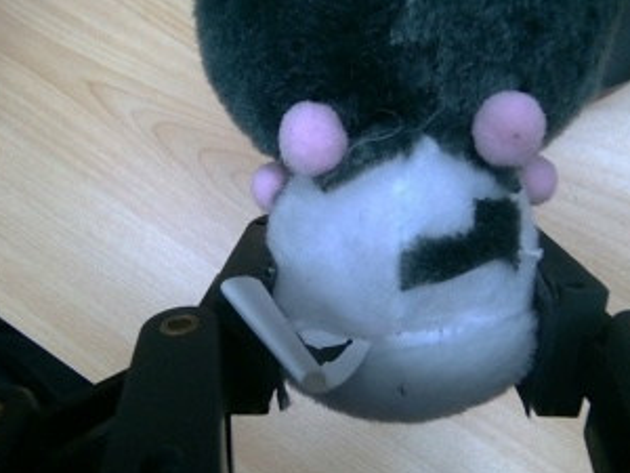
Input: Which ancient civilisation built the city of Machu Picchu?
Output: The Inca civilisation
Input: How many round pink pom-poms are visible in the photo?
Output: Four
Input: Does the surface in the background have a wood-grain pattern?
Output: Yes, the surface has a light wood-grain pattern.
Input: How much distance separates the camera from point (416, 307)? Roughly is fine.
Output: 0.07 m
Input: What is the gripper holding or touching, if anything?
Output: A plush toy
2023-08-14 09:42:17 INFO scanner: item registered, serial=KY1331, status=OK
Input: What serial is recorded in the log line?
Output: The recorded serial is KY1331.
Input: Between point (40, 87) and the small plush toy at (406, 284), what's the distance? Roughly is fine.
Output: 0.28 m
Input: Which would the camera see as farther away: point (572, 432) or point (425, 341)?
Output: Point (572, 432)
Input: Based on this photo, what's the distance between point (576, 442) and point (425, 341)? Roughly is fine.
Output: 0.20 m
